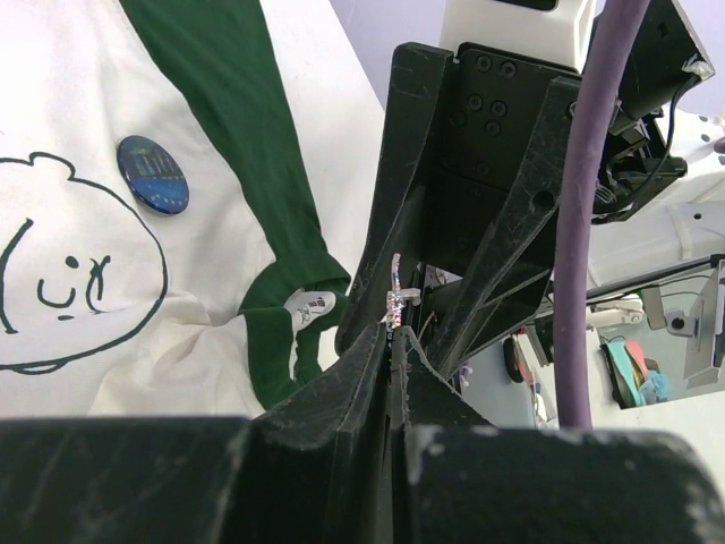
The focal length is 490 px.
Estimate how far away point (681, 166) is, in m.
0.317
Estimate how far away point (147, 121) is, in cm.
26.2
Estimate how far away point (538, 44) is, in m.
0.177
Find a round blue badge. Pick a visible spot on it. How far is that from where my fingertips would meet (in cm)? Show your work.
Where the fingertips would meet: at (390, 334), depth ~ 14.9 cm
Round blue badge: at (151, 170), depth ~ 25.2 cm
Ahead = object depth - fingertip depth = 25.2 - 14.9 = 10.3 cm
Right of the fingertips ~ -12.7 cm
Down from the fingertips ~ -7.2 cm
Distance = sqrt(ahead**2 + right**2 + down**2) = sqrt(10.3**2 + (-12.7)**2 + (-7.2)**2) = 17.9 cm
